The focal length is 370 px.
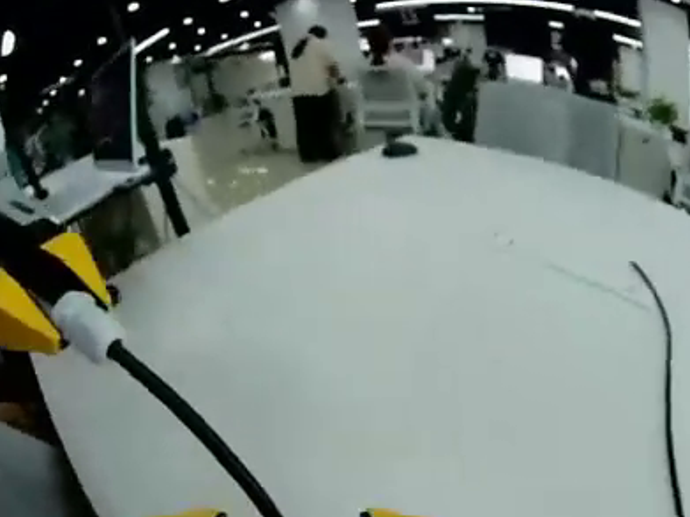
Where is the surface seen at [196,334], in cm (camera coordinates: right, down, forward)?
(-17.2, 8.6, 40.5)

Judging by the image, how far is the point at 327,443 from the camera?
27.1 centimetres

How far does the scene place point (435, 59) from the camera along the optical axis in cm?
345.8

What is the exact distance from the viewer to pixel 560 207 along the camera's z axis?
0.667 metres

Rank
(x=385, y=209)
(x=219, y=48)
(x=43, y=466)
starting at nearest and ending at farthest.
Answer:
(x=43, y=466) < (x=385, y=209) < (x=219, y=48)

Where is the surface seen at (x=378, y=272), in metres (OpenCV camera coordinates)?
(0.044, 0.018, 0.488)

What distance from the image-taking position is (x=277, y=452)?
0.264 meters

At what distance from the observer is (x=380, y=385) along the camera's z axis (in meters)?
0.323

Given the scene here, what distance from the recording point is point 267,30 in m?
5.221

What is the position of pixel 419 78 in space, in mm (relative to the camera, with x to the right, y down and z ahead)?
(663, -1516, 2837)

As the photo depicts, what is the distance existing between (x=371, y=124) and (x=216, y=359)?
292.3 centimetres

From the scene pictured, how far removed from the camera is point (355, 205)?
0.702 meters

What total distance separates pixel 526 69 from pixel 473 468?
148.03 inches

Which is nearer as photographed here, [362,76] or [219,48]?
[362,76]

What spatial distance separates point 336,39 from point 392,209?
5.481 m

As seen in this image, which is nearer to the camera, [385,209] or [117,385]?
[117,385]

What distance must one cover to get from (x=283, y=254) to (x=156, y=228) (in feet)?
6.008

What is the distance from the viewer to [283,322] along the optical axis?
41.3 cm

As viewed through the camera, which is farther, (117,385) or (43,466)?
(117,385)

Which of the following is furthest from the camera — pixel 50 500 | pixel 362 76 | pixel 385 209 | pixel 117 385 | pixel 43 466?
pixel 362 76

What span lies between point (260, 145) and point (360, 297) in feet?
15.022

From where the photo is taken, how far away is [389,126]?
2.950 metres

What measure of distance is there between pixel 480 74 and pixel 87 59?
16.419 feet
